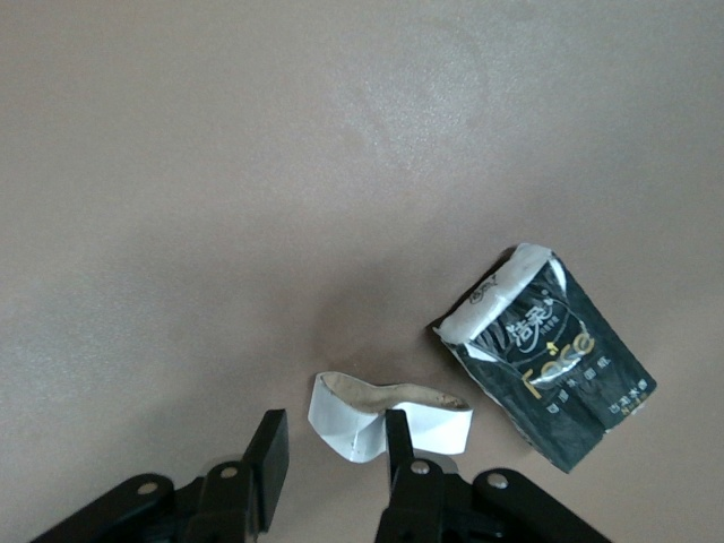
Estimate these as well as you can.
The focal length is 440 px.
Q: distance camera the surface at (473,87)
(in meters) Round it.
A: 0.17 meters
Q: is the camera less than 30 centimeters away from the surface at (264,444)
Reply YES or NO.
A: YES
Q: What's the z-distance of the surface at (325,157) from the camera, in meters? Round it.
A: 0.17 meters
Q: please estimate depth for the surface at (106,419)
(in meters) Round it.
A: 0.18 meters
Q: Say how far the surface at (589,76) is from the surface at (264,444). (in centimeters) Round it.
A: 18 centimeters
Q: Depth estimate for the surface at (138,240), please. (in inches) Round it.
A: 7 inches
